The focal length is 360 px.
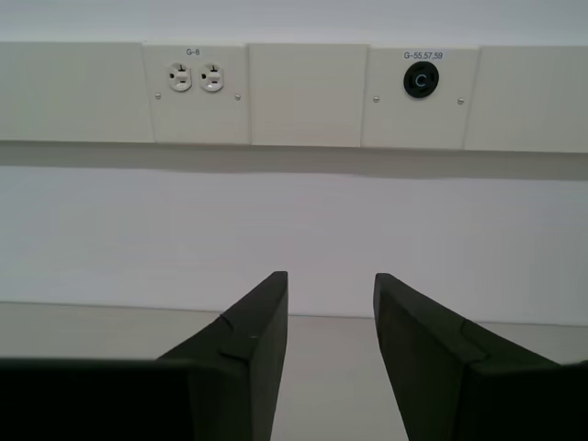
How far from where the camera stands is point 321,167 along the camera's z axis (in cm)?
51.9

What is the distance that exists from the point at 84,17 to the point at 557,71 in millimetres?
576

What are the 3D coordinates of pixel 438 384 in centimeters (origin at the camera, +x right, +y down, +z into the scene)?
(2.6, 3.0, 6.6)

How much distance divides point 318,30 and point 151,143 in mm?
276

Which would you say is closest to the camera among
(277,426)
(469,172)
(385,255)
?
(277,426)

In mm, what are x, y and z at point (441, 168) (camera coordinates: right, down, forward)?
(202, -76, 513)

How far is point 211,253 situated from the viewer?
0.58 meters

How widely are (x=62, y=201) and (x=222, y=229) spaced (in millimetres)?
253

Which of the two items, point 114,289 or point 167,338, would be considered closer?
point 167,338

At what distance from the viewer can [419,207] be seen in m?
0.54

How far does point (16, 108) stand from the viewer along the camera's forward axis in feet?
1.50

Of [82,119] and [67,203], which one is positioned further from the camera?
[67,203]

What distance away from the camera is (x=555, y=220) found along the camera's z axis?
53.7 cm

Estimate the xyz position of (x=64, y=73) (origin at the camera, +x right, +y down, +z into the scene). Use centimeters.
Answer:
(-28.6, -18.0, 43.4)

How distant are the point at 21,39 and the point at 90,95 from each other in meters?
0.13

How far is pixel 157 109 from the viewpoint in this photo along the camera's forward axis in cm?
44.4

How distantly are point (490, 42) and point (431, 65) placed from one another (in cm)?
9.7

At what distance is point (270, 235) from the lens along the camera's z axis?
0.56 meters

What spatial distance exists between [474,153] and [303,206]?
9.96 inches

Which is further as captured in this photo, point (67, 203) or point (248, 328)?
point (67, 203)

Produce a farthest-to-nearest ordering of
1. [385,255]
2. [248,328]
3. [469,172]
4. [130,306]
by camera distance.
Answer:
[130,306] > [385,255] > [469,172] > [248,328]

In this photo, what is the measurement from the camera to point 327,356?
52.6cm

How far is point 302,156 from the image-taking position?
51.4 cm
